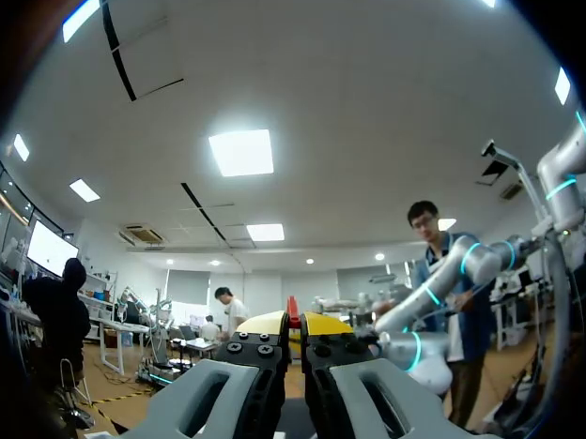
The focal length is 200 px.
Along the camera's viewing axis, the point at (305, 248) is 4.08m out.
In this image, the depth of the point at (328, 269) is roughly 5.27m.
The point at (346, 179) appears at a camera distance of 2.34m.
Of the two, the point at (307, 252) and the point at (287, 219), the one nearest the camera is the point at (287, 219).
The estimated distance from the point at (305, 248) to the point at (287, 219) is 1.18m.
